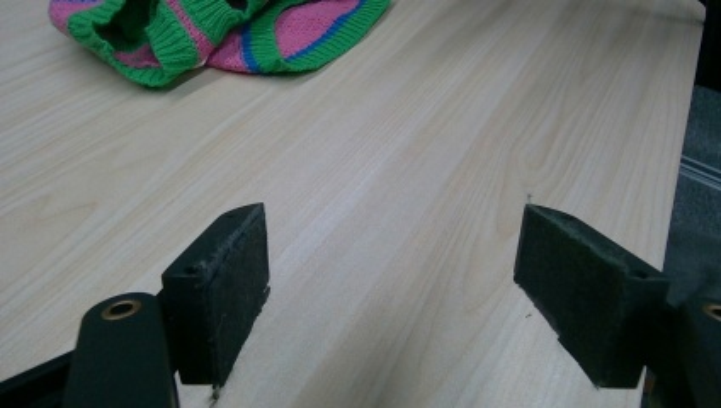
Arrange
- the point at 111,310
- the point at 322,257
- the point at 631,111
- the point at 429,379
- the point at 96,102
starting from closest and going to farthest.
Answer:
the point at 111,310
the point at 429,379
the point at 322,257
the point at 96,102
the point at 631,111

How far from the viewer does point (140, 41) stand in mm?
227

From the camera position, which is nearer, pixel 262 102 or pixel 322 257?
pixel 322 257

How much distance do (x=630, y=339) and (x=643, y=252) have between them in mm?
137

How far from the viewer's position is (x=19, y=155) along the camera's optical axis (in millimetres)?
189

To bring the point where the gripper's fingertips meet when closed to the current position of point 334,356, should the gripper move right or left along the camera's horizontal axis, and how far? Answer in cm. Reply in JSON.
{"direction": "left", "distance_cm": 2.0}

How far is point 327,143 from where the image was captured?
205mm

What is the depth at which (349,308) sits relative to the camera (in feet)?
0.499

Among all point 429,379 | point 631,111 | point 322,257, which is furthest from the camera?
point 631,111

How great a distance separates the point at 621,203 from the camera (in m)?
0.191

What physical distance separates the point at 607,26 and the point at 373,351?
0.320 metres

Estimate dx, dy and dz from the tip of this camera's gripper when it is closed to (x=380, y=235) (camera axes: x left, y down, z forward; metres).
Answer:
(0.001, 0.007, 0.060)

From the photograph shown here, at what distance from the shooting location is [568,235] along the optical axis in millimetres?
80

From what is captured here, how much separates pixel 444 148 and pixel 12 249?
210mm

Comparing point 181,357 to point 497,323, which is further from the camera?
point 497,323

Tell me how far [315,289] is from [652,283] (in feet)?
0.386

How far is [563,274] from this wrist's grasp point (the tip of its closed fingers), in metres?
0.048

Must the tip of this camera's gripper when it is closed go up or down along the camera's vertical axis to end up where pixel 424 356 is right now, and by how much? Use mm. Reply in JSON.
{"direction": "down", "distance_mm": 51}

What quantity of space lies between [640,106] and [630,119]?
0.063ft

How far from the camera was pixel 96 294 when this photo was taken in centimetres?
15.0

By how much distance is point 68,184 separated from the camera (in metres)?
0.180

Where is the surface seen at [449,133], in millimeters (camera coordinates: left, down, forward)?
(-52, -41, 215)

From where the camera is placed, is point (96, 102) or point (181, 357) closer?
point (181, 357)

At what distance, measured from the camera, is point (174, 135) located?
7.99 inches

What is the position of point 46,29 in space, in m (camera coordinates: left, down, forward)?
(0.217, -0.121, 0.253)

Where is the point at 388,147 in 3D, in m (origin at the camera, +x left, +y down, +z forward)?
(-0.016, -0.032, 0.207)

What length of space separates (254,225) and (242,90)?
0.162 metres
